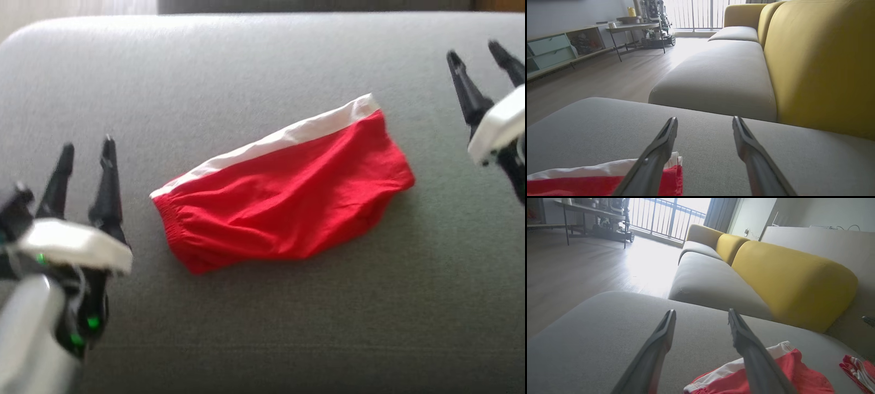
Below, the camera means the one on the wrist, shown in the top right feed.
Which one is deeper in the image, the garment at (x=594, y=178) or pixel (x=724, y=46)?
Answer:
pixel (x=724, y=46)
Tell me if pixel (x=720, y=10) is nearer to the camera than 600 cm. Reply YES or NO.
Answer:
YES
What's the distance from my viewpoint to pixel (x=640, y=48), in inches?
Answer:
96 in
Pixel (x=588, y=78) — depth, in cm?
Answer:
154 cm
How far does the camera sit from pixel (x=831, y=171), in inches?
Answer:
9 in
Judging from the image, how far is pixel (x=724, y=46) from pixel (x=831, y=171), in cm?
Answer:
96 cm
